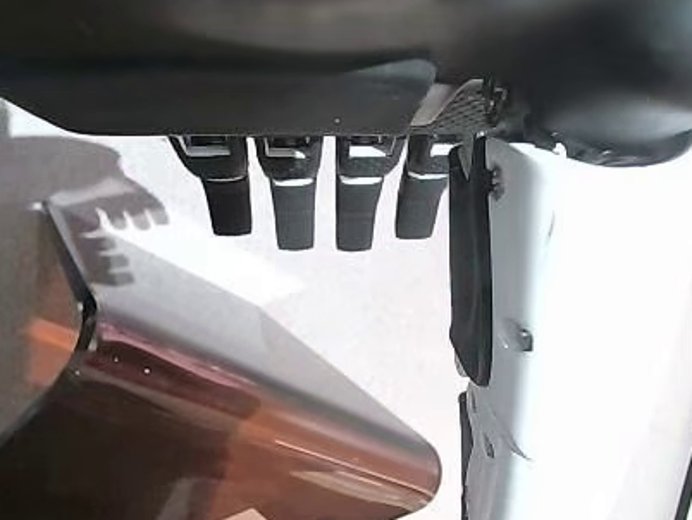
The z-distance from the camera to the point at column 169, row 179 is 58 centimeters.
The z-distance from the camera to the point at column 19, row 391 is 50 centimeters.
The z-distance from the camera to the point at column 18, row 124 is 49 centimeters.
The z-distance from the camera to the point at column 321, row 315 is 74 centimeters.
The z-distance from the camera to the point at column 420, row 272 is 87 centimeters.
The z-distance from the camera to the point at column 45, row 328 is 51 centimeters.
